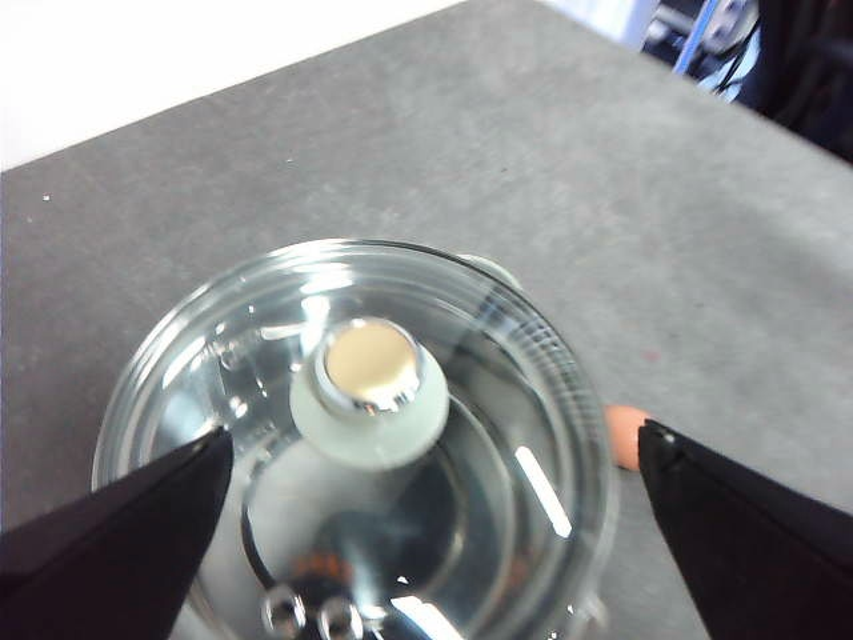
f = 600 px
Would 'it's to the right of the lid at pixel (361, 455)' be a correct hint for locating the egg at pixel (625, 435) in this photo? yes
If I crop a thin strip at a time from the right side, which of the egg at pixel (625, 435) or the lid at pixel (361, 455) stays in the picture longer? the lid
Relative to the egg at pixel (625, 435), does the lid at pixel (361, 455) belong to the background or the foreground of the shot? the foreground
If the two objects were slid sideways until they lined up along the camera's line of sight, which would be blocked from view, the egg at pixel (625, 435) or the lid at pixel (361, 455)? the egg
